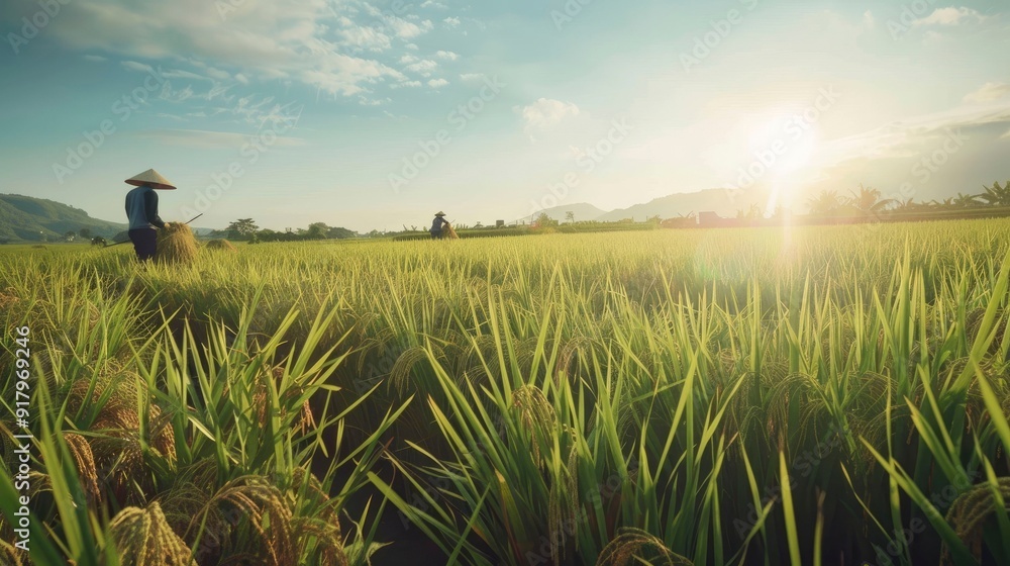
Q: What's the z-distance of the golden rice ear located at [535, 417] from the camera in metres? Roughly is fine.
A: 1.4
Q: Which one is closer to the lens, the rice grain head located at [84, 466] or the spot at pixel [739, 411], in this image?
A: rice grain head located at [84, 466]
Q: Length of the straight line joining the golden rice ear located at [535, 417] and the spot at pixel [865, 468] in metres? Roughly is fine.
A: 0.7
Q: How much is the distance from the rice grain head located at [84, 466] to the spot at pixel [801, 416] in metres? Roughly is fine.
A: 1.6
Q: In the actual world, the spot at pixel [851, 386] is how far from the spot at pixel [739, 411] in metres? Roughly is fine.
A: 0.3
